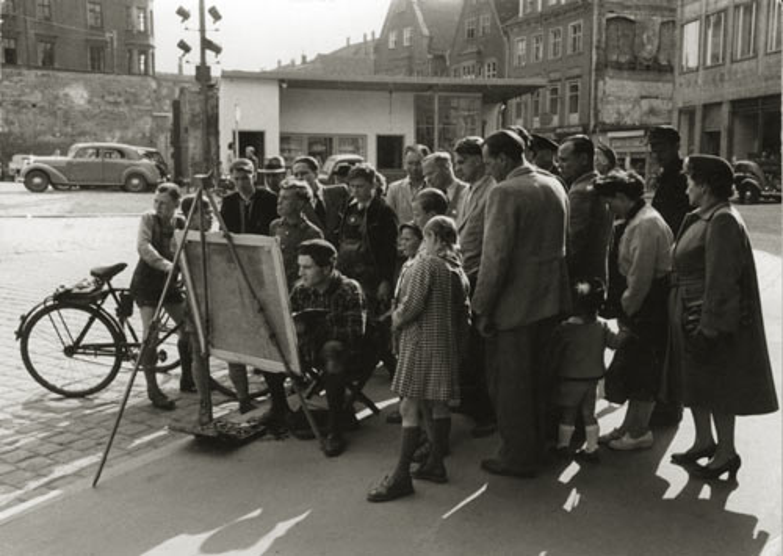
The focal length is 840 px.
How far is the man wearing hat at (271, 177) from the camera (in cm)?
824.2
